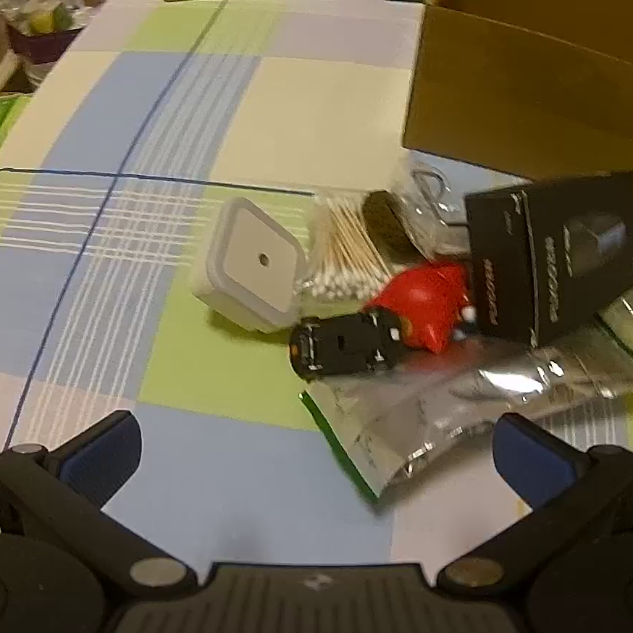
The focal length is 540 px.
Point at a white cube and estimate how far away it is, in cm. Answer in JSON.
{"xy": [252, 269], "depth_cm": 29.0}
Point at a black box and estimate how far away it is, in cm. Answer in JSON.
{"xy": [558, 254], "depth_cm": 25.8}
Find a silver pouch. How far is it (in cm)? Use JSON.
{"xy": [449, 413], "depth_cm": 23.4}
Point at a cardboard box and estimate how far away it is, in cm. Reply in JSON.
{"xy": [587, 95], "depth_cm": 31.6}
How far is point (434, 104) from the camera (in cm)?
36.7
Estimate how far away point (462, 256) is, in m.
0.308
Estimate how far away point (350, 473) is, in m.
0.270
